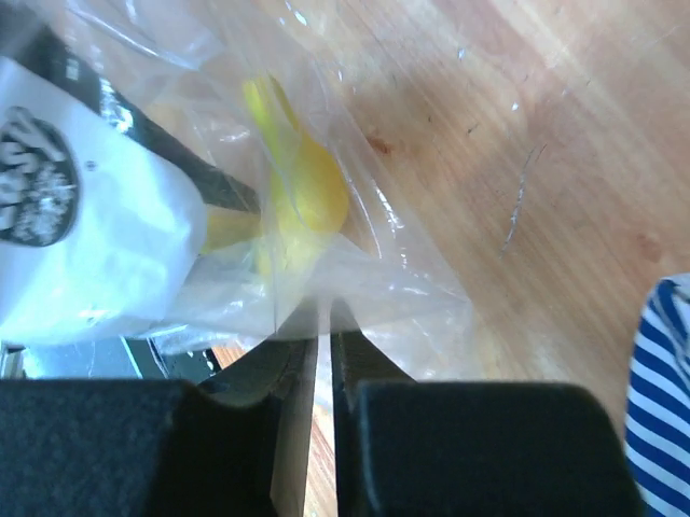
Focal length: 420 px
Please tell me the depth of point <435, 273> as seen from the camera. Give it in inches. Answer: 7.1 in
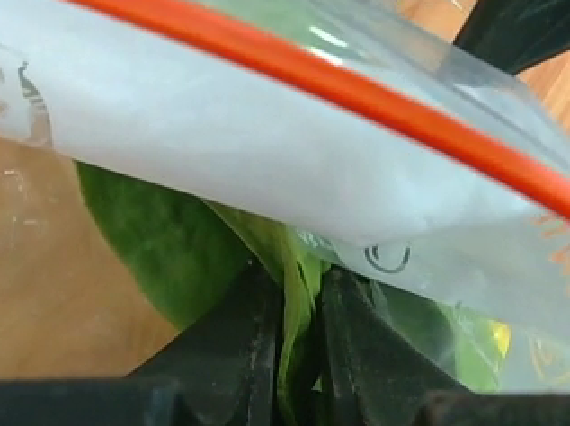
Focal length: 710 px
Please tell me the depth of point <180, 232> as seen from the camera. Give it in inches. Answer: 5.6 in
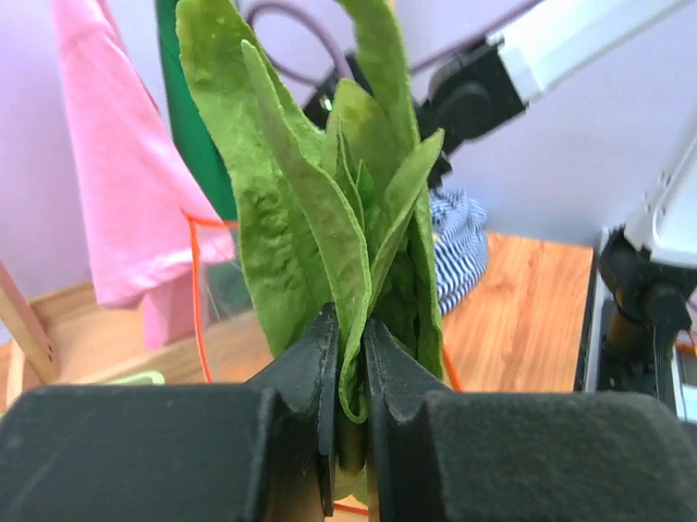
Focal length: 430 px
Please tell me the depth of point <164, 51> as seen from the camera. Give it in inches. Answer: 17.0 in
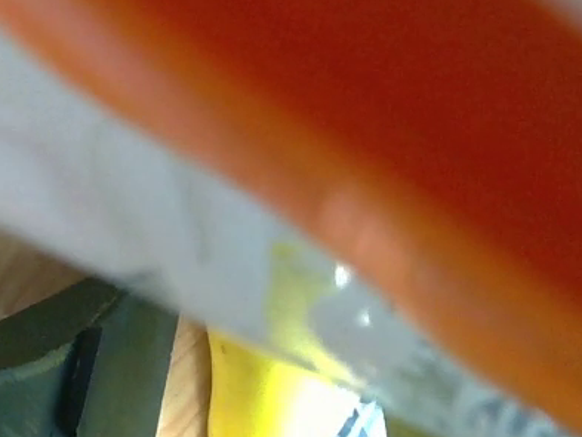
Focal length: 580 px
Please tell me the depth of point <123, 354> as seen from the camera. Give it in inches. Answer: 3.9 in
